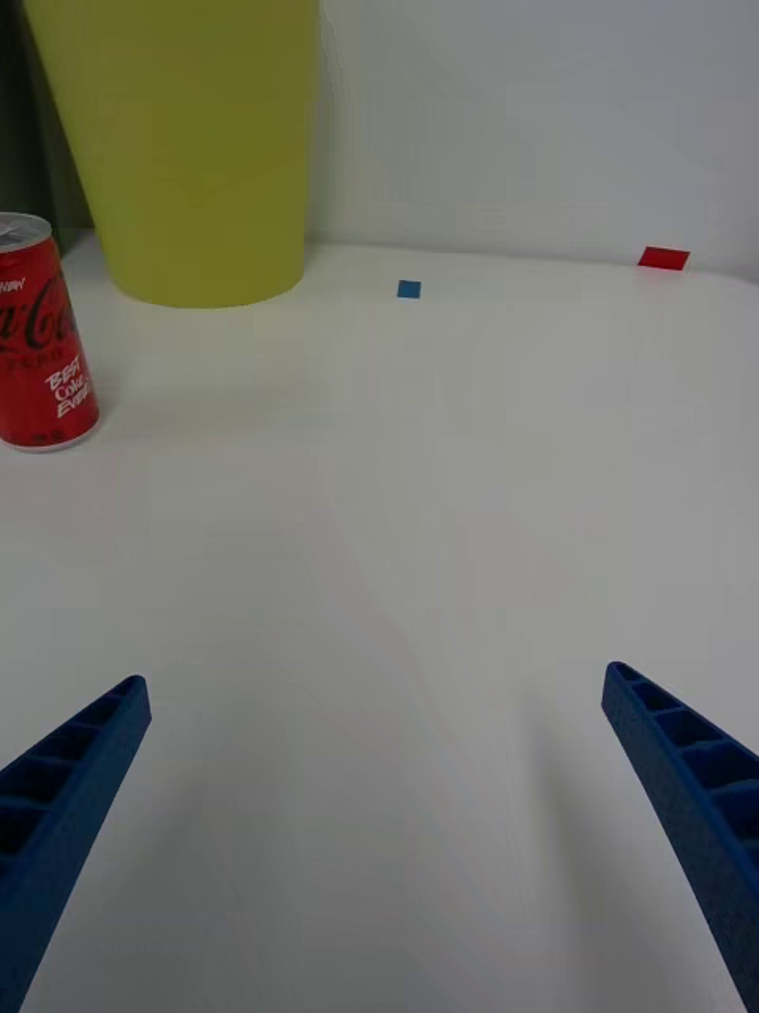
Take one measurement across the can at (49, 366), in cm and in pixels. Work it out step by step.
Real size ≈ 10.5 cm
Opposite edges: (49, 227), (49, 447)
Size in the image = 447 - 227 = 220 px
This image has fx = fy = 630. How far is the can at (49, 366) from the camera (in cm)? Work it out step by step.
Distance = focal length · real size / size in the image = 630 · 10.5 / 220 = 30.1 cm
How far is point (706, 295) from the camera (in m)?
0.570
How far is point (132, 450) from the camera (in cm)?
32.8
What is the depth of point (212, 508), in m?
0.296
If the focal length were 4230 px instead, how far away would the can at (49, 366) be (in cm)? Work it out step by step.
Distance = focal length · real size / size in the image = 4230 · 10.5 / 220 = 201.9 cm
